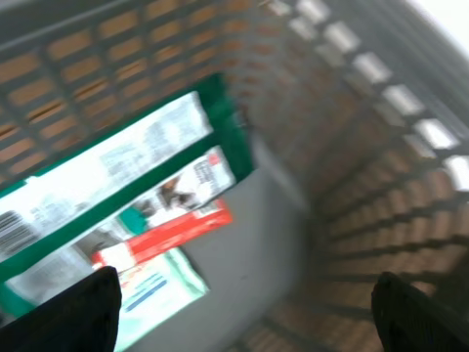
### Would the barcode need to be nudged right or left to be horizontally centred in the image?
Right.

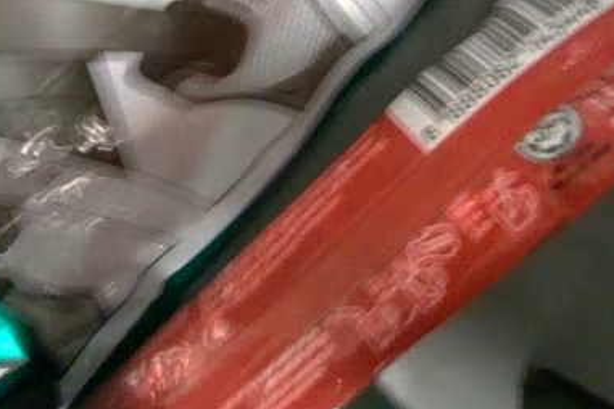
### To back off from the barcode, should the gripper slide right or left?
Left.

